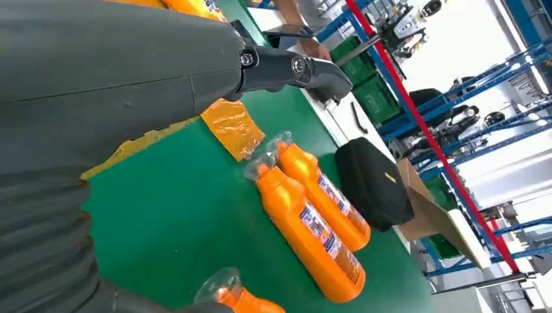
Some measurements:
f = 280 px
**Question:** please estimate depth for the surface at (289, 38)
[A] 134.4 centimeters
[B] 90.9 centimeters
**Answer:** [B]

